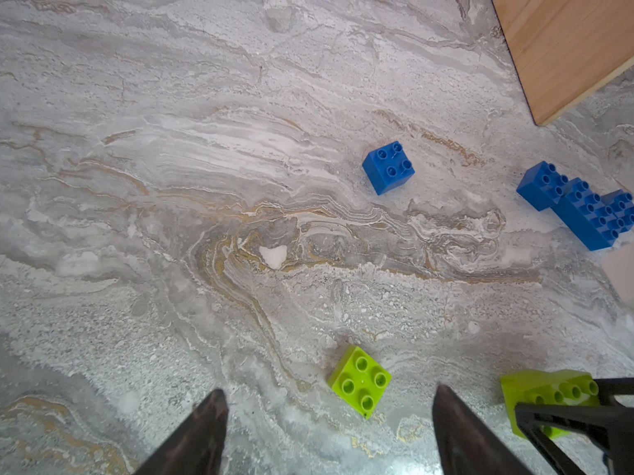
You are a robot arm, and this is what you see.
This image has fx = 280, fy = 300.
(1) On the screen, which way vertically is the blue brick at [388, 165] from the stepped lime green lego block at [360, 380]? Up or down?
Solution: up
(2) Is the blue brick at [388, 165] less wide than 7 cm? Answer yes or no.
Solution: yes
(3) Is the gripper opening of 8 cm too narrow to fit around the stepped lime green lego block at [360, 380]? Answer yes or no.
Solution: no
